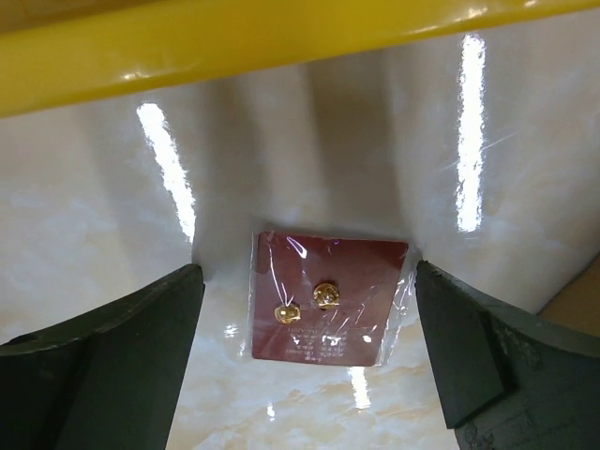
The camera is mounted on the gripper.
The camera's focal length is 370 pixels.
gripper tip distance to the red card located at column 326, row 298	15mm
